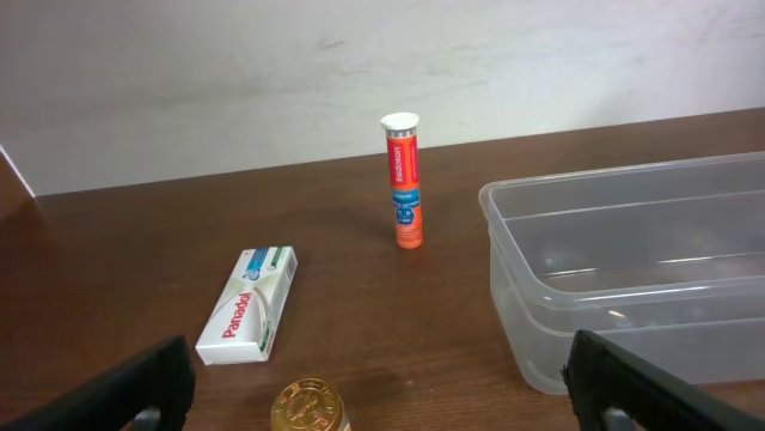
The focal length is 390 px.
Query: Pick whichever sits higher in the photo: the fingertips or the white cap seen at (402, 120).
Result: The white cap seen at (402, 120) is higher in the photo.
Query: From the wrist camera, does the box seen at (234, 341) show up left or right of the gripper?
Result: For the box seen at (234, 341), it's left.
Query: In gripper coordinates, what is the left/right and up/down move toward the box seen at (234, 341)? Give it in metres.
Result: You'd move 0.112 m to the left and 0.141 m down.
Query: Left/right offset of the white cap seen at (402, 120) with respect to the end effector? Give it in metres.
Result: Close to 0.016 m to the right.
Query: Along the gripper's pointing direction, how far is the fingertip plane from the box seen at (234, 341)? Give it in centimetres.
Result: Approx. 14.9 cm.
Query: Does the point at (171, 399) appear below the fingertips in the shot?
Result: Yes.
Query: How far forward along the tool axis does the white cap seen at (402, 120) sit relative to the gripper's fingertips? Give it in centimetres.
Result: About 27.4 cm.
